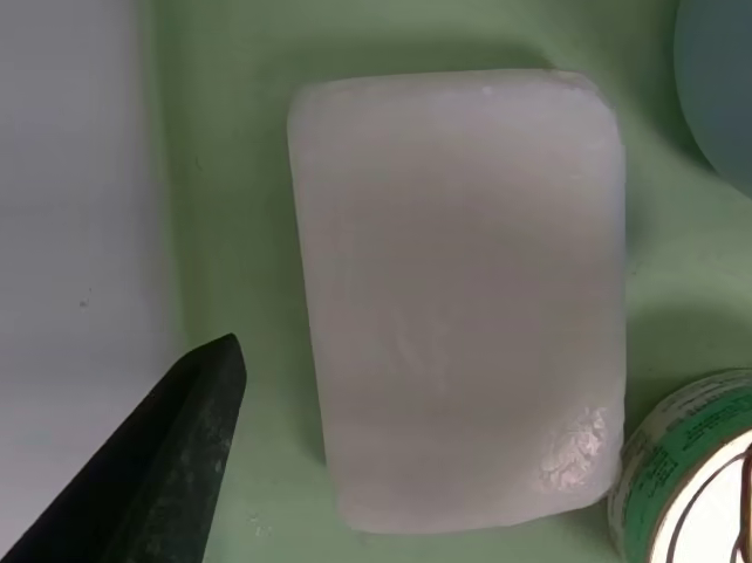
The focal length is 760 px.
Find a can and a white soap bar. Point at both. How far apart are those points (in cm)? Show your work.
Can: pixel (737, 533), depth: about 14.7 cm
White soap bar: pixel (456, 164), depth: about 13.0 cm
Gap in the image plane: about 8.7 cm
Depth gap = 14.7 - 13.0 = 1.7 cm
Straight-line distance = sqrt(gap in the image plane^2 + depth gap^2) = sqrt(8.7^2 + 1.7^2) = 8.9 cm
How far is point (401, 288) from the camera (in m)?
0.135
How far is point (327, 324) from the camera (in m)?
0.137
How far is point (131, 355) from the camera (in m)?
0.163
